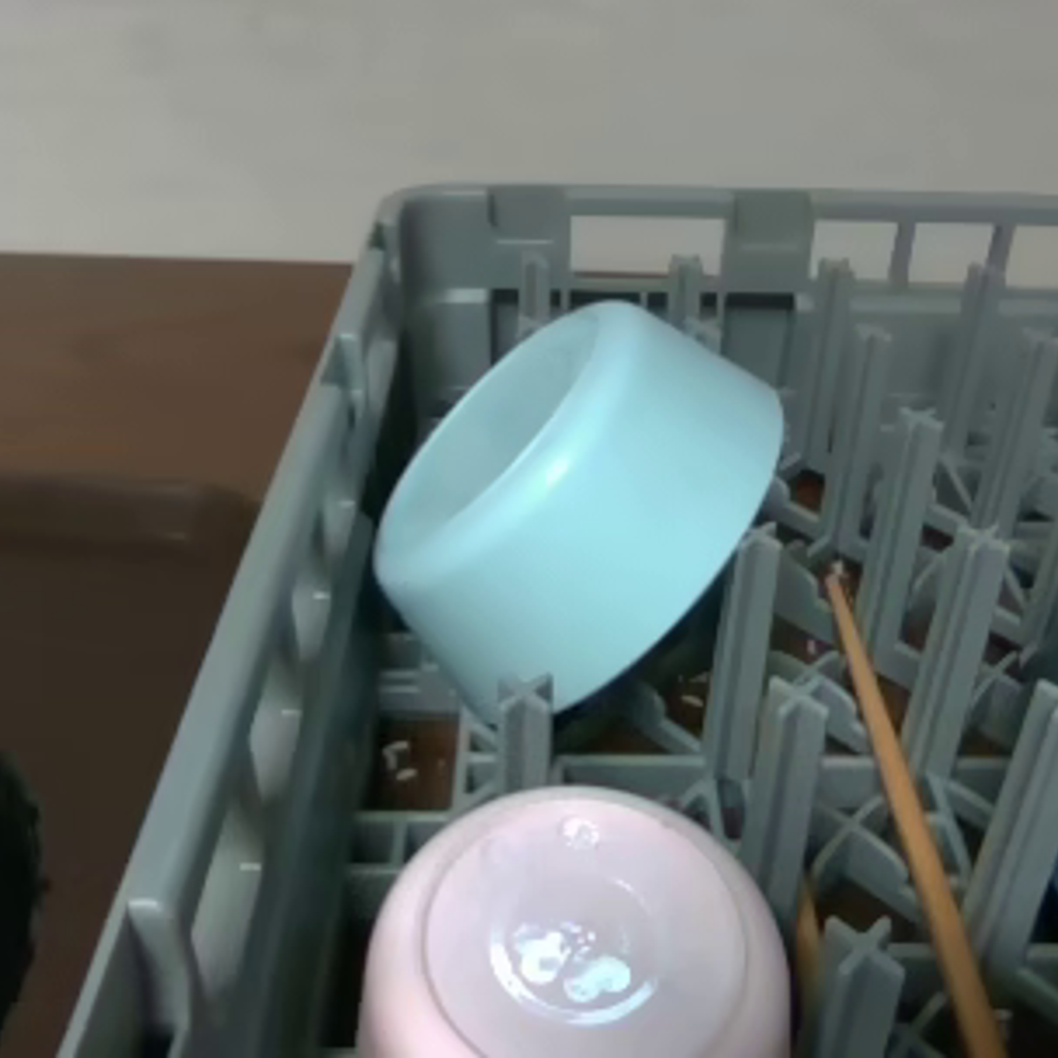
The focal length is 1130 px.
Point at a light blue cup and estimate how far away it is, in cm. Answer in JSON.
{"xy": [579, 495], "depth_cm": 25.0}
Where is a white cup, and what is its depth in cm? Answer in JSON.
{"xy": [579, 941], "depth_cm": 15.0}
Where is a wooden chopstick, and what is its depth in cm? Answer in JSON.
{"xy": [948, 937], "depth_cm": 24.7}
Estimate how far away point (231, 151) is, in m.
0.591
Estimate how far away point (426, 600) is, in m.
0.269
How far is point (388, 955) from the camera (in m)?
0.149
